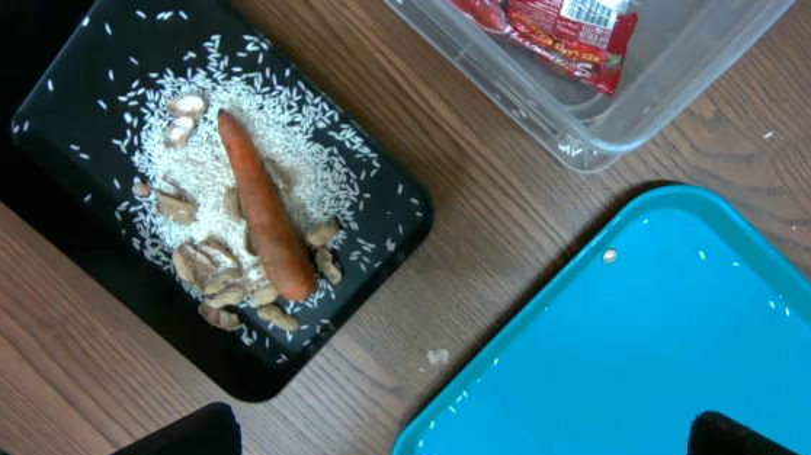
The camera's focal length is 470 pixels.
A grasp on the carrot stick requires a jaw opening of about 2 cm.
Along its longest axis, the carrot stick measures 13 cm.
